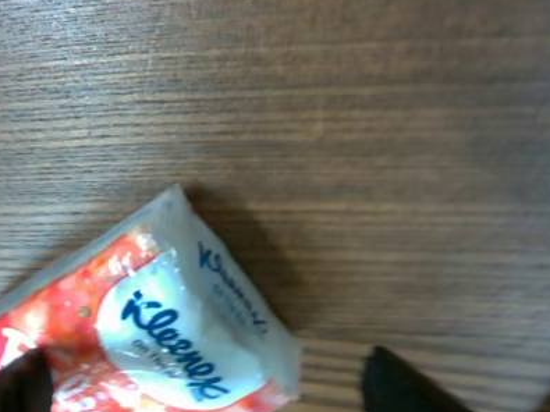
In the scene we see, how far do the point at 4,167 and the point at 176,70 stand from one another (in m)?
0.05

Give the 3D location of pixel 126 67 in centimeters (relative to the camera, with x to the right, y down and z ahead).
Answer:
(-3.4, -3.1, 9.8)

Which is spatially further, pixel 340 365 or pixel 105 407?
pixel 340 365

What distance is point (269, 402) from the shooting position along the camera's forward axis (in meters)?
0.10

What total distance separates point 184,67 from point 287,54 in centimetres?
2.2

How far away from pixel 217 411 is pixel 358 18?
86 mm

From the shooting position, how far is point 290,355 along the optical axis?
112 mm

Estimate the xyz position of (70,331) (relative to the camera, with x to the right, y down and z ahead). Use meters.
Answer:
(-0.042, 0.026, 0.086)

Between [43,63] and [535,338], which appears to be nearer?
[43,63]

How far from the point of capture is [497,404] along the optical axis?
0.416 ft

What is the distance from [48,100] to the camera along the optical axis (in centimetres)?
10.1

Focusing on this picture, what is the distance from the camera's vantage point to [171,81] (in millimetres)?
99

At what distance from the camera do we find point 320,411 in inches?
5.14

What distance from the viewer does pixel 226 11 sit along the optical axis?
94mm

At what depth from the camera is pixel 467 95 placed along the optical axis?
10.0 centimetres

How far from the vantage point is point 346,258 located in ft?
0.37

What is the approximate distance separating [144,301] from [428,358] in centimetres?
7.8

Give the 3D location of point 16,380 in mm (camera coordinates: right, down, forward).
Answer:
(-45, 30, 72)

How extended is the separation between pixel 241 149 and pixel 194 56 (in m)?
0.02

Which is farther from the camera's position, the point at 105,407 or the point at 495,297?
the point at 495,297

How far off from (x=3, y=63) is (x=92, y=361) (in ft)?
0.23
